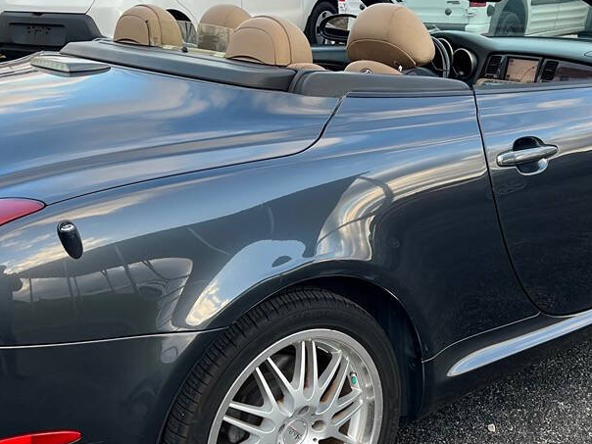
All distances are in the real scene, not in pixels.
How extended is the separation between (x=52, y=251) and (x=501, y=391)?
1.82m

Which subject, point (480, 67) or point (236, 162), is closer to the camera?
point (236, 162)

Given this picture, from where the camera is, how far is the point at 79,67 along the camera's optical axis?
9.43 feet

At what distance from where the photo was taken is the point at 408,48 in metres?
2.99

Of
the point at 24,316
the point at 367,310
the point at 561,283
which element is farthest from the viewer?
the point at 561,283

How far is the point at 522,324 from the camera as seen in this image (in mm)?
2696

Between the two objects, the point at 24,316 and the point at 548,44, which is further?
the point at 548,44

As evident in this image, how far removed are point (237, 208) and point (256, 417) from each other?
1.71ft

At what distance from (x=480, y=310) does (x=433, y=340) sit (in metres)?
0.19

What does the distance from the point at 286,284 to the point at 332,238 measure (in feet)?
0.56

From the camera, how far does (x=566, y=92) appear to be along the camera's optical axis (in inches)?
111

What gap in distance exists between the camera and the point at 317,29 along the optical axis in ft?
14.9

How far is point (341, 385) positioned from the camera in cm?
230

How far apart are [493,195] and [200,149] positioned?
84 centimetres

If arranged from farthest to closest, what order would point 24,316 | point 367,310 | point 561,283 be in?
point 561,283 > point 367,310 > point 24,316

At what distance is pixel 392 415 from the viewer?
2409 millimetres

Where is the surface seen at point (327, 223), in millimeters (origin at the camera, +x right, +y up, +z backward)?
(76, -4, -2163)

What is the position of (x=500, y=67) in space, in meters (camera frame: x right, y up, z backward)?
(0.82, 0.62, -3.63)

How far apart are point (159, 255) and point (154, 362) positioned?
0.22m

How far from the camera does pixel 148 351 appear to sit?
6.30 ft

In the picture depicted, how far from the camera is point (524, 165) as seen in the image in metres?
2.58

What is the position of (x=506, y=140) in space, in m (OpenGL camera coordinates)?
(0.59, 0.23, -2.57)

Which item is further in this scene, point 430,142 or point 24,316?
point 430,142
